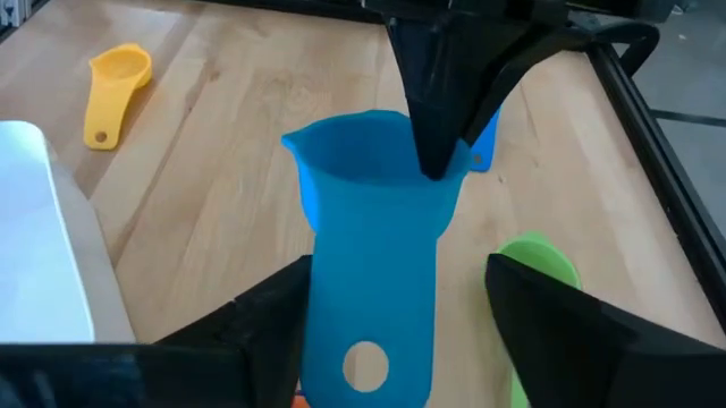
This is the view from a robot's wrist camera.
### Which of the point at 252,185 and the point at 62,286 is at the front, depth-wise? Reply in plain English.
In the depth comparison of the point at 252,185 and the point at 62,286, the closer one is the point at 62,286.

### Between the point at 689,44 and the point at 62,286, how far is it? Give it in cm. Reply in plain English.
Taking depth into account, the point at 62,286 and the point at 689,44 are 334.1 cm apart.

### I'd like to know which is nearer the camera: the point at 194,264 or the point at 689,44. Reply in plain English.
Comparing how far the point at 194,264 and the point at 689,44 are from the camera, the nearer is the point at 194,264.

### The point at 252,185 and the point at 94,220: distance? Give it in cm. Reply in plain English.
The real-world distance between the point at 252,185 and the point at 94,220 is approximately 12.5 cm.

### camera distance: the point at 488,129 less than the point at 126,270? Return a boolean.
false

### From the viewpoint of this shot, is the point at 94,220 under 19 cm away? Return a boolean.
false

